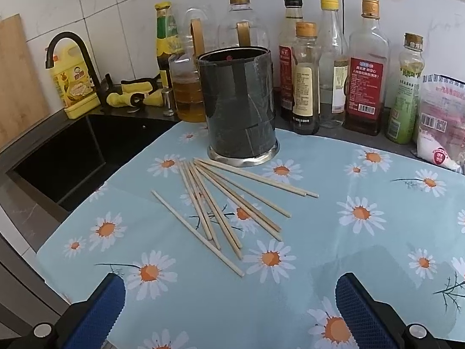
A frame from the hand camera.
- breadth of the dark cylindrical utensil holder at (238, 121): 98 mm
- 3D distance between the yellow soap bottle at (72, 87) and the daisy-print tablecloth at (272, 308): 814 mm
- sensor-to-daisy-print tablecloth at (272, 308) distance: 230 mm
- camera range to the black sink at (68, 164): 704 mm
